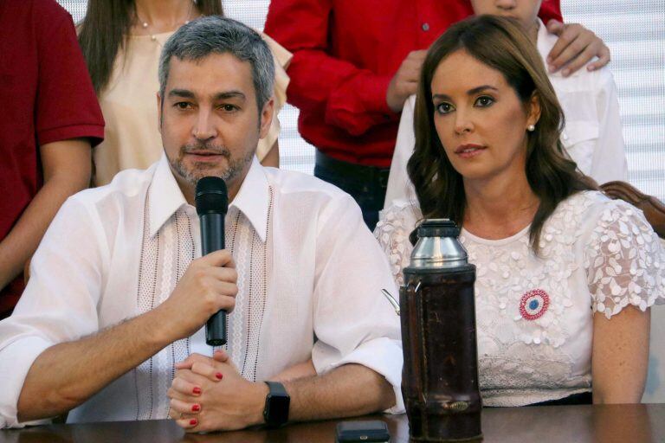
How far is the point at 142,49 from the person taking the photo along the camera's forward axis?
6664 millimetres

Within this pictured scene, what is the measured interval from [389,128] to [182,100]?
1880 millimetres

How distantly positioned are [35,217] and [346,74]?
144cm

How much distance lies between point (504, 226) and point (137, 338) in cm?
171

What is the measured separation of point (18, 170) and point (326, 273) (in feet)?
3.69

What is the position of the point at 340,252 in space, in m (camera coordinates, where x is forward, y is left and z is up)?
(5.29, -0.02, -0.07)

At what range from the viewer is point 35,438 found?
4.21m

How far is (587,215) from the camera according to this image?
580 cm

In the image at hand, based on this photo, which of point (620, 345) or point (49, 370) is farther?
point (620, 345)

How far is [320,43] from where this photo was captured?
23.4ft

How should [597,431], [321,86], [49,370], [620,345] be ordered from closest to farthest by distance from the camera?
[597,431] → [49,370] → [620,345] → [321,86]

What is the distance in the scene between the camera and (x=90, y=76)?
6.52m

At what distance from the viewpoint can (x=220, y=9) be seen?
684 cm

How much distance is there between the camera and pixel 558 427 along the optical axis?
3.97m

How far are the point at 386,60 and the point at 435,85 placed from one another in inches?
40.4

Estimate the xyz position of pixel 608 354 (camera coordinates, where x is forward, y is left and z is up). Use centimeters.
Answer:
(547, -68, -33)

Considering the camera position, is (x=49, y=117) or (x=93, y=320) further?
(x=49, y=117)

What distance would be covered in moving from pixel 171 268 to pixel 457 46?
4.00ft

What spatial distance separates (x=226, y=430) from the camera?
4324mm

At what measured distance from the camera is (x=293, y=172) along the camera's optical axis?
5715 mm

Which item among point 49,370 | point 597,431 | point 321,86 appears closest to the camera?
point 597,431

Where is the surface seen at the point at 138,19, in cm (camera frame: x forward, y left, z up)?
(675, 59, 61)

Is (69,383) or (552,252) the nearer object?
(69,383)
